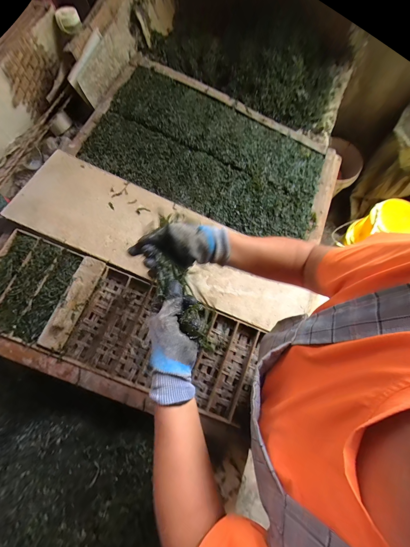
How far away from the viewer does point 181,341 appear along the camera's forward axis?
1.064 ft

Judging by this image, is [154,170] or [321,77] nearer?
[154,170]

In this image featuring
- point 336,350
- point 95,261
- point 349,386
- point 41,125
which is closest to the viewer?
point 349,386

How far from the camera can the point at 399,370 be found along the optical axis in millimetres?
168

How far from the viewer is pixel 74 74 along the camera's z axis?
653 millimetres

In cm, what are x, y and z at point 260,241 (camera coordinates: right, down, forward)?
(9.9, -5.7, 39.9)

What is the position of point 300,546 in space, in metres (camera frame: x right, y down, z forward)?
(0.072, 0.206, 0.169)

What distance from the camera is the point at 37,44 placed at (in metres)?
0.642

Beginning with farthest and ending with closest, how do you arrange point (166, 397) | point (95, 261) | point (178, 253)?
point (95, 261)
point (178, 253)
point (166, 397)

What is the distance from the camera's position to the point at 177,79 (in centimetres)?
74.1

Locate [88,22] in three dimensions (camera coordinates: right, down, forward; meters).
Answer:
(-0.349, -0.754, 0.674)

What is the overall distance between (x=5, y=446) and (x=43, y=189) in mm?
670

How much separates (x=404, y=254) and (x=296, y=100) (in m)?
0.923

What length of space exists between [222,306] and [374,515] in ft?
1.462

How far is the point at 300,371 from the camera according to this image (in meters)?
0.253

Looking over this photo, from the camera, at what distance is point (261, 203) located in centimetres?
70.0

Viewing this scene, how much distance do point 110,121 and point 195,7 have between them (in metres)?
0.712

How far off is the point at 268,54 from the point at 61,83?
68.0cm

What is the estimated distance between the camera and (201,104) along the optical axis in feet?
2.365

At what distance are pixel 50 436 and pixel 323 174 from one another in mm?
1108

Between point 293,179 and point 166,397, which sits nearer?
point 166,397

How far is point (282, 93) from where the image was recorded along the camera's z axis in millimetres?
814

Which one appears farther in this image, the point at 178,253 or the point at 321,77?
the point at 321,77
